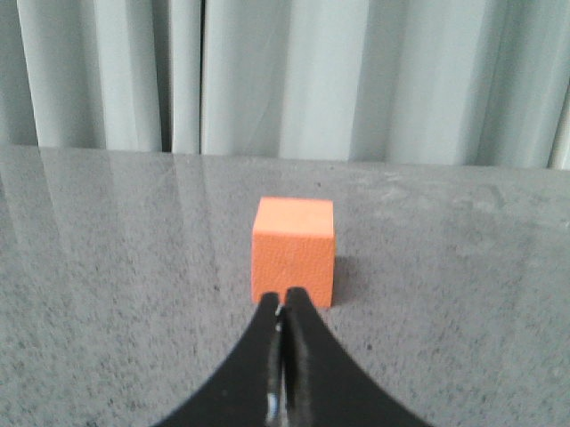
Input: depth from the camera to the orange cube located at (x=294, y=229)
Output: 30.9 cm
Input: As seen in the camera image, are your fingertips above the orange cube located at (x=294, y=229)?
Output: no
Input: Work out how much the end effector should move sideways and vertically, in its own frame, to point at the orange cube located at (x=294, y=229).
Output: 0.4 cm to the right; 5.5 cm down
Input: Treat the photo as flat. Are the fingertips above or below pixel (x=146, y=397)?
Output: above
